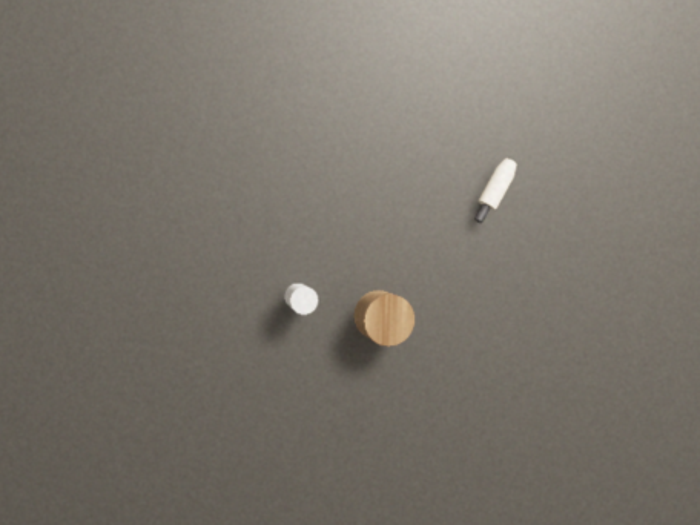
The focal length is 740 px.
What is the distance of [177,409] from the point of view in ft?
1.334

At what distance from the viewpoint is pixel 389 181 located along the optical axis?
16.83 inches

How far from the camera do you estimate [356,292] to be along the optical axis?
0.427m

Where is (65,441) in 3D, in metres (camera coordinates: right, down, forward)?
(-0.155, 0.097, 0.394)

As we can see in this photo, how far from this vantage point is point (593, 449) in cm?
46.6

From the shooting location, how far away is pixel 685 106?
1.534ft

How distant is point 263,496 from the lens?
0.420 m

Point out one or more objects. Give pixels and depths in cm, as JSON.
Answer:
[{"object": "cylinder", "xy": [384, 318], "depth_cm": 40.4}, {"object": "plug", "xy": [496, 189], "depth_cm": 43.1}, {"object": "cap", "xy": [301, 298], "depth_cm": 39.5}]

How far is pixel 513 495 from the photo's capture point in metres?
0.456

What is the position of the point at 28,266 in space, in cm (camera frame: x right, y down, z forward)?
(-17.0, 0.2, 38.5)

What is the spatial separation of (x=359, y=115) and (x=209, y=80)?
0.085 m

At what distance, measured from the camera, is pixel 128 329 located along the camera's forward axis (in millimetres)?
399
